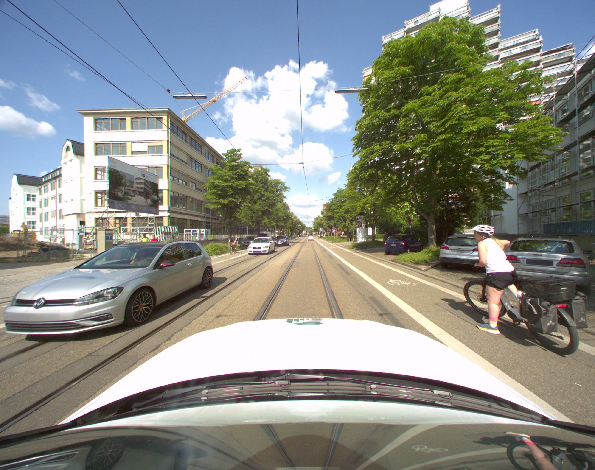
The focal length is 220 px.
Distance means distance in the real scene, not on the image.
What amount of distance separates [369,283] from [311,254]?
1050 cm

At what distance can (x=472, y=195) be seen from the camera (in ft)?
53.0

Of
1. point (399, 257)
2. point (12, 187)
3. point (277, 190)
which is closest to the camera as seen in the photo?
point (399, 257)

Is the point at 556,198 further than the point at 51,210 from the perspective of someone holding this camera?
No

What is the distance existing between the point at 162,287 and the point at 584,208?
25322mm

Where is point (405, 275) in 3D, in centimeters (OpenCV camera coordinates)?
(387, 155, 831)

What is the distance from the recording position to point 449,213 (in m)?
19.3

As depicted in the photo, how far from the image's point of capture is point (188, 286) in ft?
18.0

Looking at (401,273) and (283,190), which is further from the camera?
(283,190)

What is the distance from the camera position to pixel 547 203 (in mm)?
19334

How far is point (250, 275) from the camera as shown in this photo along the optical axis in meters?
8.55

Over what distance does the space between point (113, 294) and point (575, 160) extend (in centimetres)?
2615

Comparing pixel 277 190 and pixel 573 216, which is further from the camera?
pixel 277 190

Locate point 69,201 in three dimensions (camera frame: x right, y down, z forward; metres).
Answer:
(-45.40, -6.31, 43.63)

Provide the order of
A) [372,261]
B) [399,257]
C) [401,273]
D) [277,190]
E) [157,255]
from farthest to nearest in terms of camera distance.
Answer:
1. [277,190]
2. [372,261]
3. [399,257]
4. [401,273]
5. [157,255]

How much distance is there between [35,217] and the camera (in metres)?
67.2

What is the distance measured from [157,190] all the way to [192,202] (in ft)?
78.4

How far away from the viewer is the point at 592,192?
14.4 metres

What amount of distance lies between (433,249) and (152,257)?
14.5 meters

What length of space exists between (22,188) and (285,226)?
256 feet

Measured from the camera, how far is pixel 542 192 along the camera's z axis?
18.1 metres

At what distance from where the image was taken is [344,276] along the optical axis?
26.1 ft

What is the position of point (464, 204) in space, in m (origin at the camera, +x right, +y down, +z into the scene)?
(12.82, -2.25, 17.47)
